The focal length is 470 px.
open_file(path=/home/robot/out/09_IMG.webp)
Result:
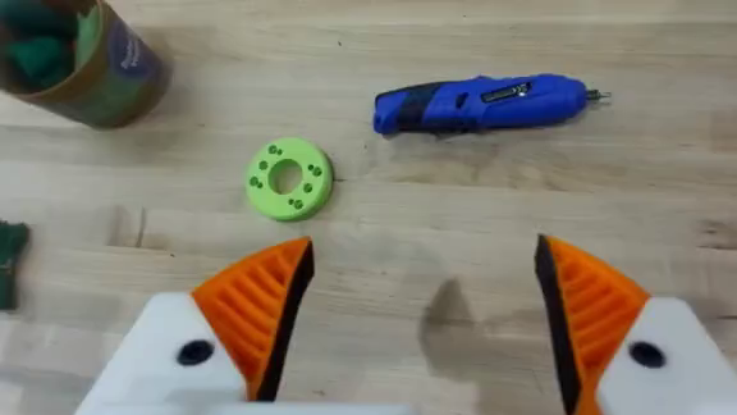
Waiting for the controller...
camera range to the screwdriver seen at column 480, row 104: 0.441 meters
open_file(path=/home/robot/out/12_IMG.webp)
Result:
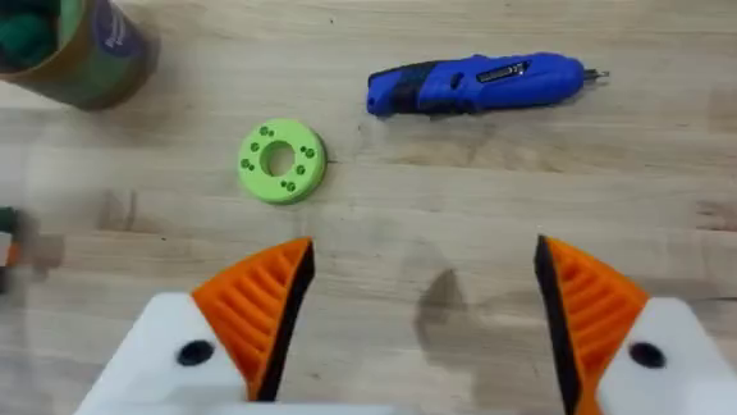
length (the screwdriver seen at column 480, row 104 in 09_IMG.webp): 0.223 meters
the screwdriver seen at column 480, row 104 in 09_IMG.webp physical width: 0.050 meters
